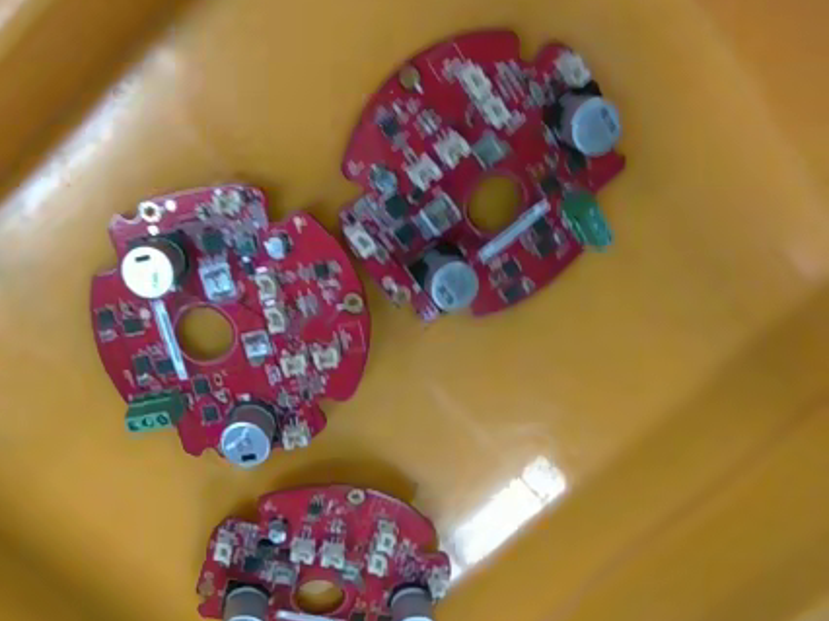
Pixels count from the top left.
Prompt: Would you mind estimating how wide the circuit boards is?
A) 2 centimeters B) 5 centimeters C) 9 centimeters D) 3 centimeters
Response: C) 9 centimeters

